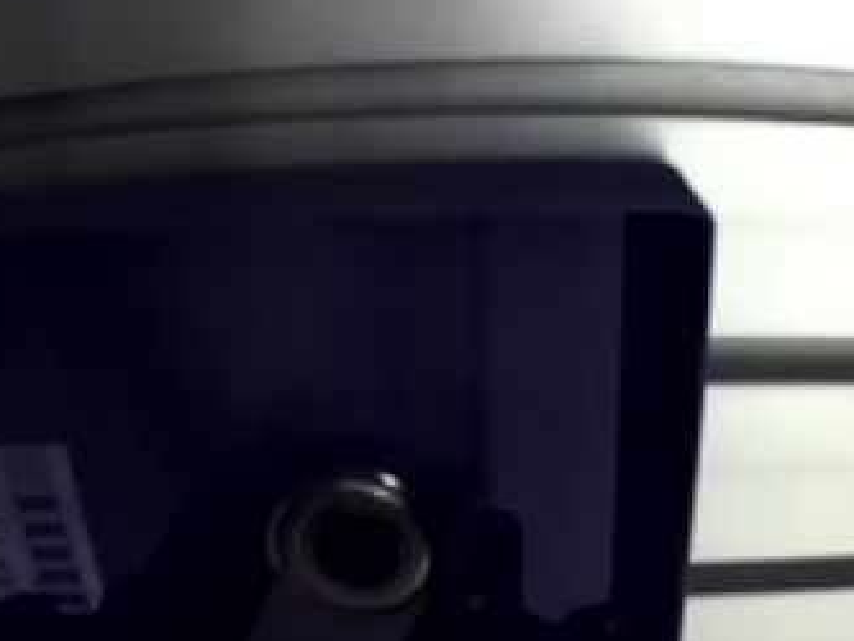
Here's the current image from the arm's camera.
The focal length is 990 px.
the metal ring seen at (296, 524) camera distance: 6.8 inches.
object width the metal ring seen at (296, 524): 1.1 inches.
